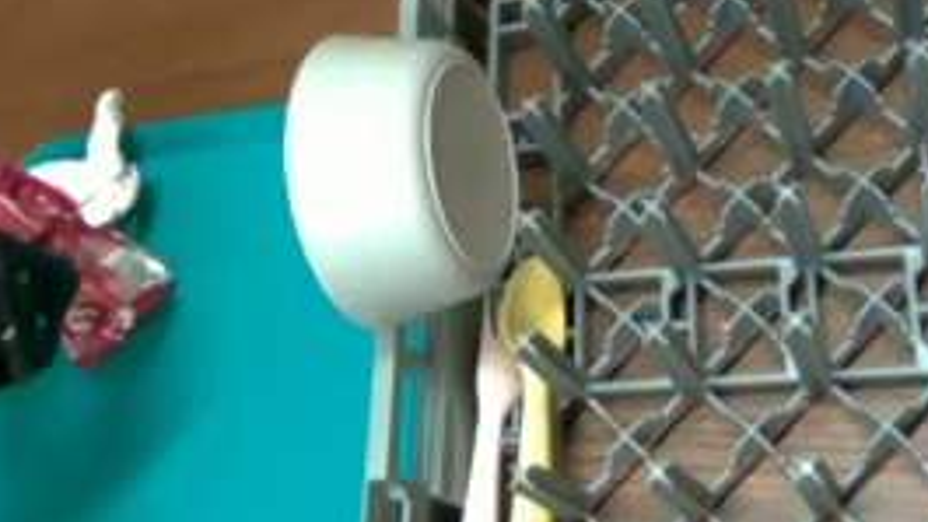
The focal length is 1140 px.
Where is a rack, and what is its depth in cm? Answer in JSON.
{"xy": [824, 499], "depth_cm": 40.5}
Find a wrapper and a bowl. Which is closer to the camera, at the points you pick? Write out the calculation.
Wrapper: at (106, 292), depth: about 61.0 cm
Bowl: at (397, 183), depth: about 40.0 cm
Depths: 40.0 < 61.0
Closer to the camera: bowl
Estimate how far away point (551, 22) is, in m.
0.520
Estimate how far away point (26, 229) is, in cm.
61.4
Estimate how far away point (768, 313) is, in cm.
49.8
